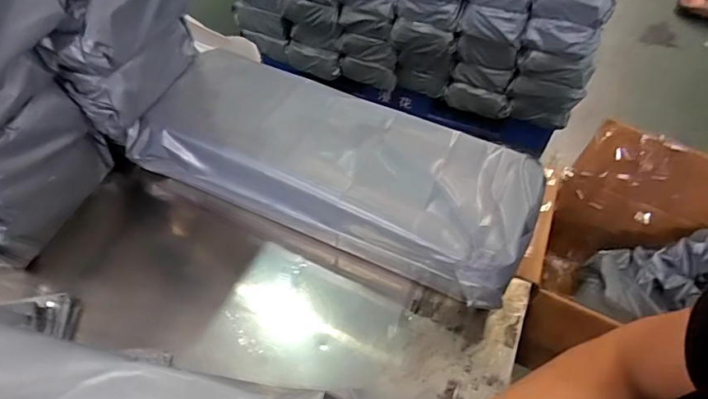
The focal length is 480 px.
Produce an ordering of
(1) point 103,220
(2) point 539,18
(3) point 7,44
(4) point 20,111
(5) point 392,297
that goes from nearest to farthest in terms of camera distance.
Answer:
(3) point 7,44, (4) point 20,111, (5) point 392,297, (1) point 103,220, (2) point 539,18

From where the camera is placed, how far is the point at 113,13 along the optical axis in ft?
1.973

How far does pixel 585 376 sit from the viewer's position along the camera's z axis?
395 mm

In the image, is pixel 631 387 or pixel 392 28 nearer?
pixel 631 387

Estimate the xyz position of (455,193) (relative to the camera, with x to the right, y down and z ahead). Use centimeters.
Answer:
(13.6, -0.8, 65.1)

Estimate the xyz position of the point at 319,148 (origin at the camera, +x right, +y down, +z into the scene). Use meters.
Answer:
(-0.049, -0.072, 0.688)

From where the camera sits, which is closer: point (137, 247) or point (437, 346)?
point (437, 346)

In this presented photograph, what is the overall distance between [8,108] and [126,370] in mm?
329

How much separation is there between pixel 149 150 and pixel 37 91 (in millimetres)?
181

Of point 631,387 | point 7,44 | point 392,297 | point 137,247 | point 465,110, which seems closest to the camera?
point 631,387

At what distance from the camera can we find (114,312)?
2.107 feet

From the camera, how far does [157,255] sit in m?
0.929

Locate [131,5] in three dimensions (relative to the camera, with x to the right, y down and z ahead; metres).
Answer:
(-0.290, -0.254, 0.632)

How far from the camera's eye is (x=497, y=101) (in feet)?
6.379

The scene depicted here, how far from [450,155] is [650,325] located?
371mm

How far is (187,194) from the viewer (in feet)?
2.658

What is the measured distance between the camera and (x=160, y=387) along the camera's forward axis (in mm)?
482

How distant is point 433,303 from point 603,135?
0.399 metres

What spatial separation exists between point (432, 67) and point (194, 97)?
1277mm

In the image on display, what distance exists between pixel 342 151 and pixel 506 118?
4.803ft

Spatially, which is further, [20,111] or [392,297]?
[392,297]

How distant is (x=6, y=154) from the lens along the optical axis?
0.567 meters

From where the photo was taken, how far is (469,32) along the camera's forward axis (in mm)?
1738
